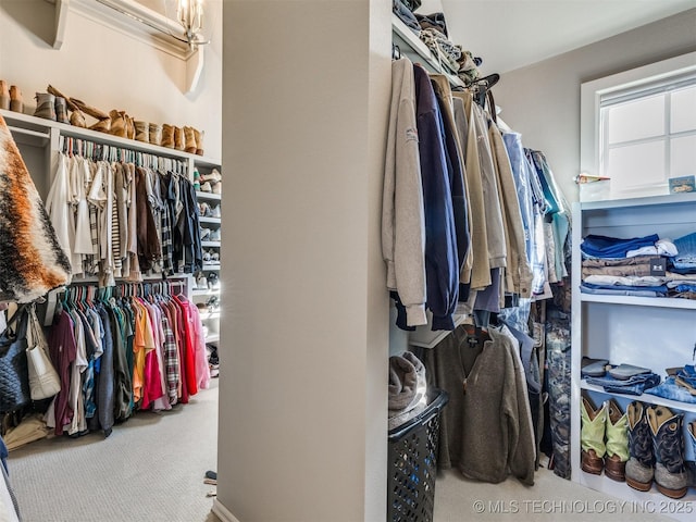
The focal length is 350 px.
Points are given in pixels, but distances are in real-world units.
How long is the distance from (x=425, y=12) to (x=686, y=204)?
1782 millimetres

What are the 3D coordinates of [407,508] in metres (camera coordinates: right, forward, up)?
(0.21, 1.22, -0.86)

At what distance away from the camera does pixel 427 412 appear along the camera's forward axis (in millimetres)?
1323

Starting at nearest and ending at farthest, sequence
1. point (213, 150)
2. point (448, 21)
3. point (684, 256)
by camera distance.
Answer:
point (684, 256) → point (448, 21) → point (213, 150)

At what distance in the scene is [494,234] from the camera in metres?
1.23

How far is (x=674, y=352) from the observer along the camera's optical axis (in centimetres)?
194

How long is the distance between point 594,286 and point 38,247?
2.33 m

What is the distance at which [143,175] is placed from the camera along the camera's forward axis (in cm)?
256

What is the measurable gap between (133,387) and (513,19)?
3.40 meters

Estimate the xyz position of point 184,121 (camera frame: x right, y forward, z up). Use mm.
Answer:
(-1546, 3326, 1320)

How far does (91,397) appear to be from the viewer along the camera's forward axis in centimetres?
231

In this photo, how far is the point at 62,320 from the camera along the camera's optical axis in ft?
7.31

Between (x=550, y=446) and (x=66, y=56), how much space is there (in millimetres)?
4276

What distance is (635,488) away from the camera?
5.91 feet

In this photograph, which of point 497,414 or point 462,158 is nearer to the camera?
point 462,158

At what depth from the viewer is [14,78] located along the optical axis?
94.6 inches

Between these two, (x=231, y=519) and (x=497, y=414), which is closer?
(x=231, y=519)

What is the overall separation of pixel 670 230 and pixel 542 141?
939 mm

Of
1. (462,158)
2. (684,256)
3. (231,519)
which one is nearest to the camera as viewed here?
(462,158)

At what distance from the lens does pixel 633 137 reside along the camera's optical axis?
7.34 ft

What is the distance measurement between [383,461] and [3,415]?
2430 mm

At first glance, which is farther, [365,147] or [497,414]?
[497,414]

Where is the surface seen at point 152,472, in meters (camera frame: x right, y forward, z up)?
(-1.06, 1.92, -1.15)
